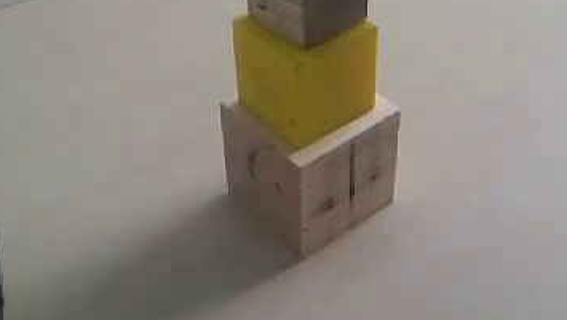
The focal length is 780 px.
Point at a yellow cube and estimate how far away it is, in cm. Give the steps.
Position in the image: (310, 90)
Opposite edges: (238, 81), (373, 86)
Size in the image = sqrt((373 - 238)^2 + (86 - 81)^2) = 135 px
Actual size ≈ 8.0 cm
Depth = focal length * actual size / size in the image = 780 * 8.0 / 135 = 46.2 cm
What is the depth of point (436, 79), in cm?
62.4
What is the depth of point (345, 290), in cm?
46.1
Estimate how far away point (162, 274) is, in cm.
47.3
